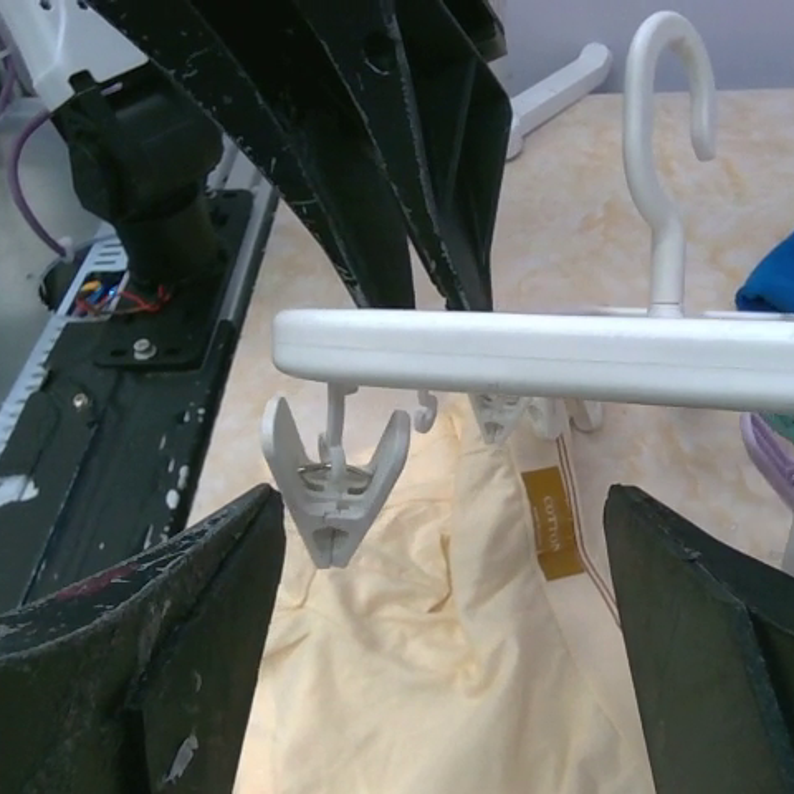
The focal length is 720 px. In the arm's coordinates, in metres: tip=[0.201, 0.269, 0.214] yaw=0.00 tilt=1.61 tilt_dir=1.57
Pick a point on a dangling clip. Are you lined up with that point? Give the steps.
Dangling clip: pixel (334, 472)
Where the gripper would land if lowered vertically: (456, 777)
Gap right in the picture ≈ -0.025 m
Gap up in the picture ≈ 0.007 m
Picture right, in the arm's axes = (cos(yaw), sin(yaw)) = (cos(0.00), sin(0.00)) = (1.000, 0.000)
Picture up, in the arm's axes = (-sin(yaw), cos(yaw)) = (0.000, 1.000)
Move = gap right × picture right + gap up × picture up = -0.025 × (1.000, 0.000) + 0.007 × (0.000, 1.000) = (-0.025, 0.007) m
New position = tip + move = (0.201, 0.269) + (-0.025, 0.007) = (0.176, 0.276) m
Length of the move = √((-0.025)² + 0.007²) = 0.026 m
Lined up (within 0.02 m)? 0.026 ≥ 0.02, so no
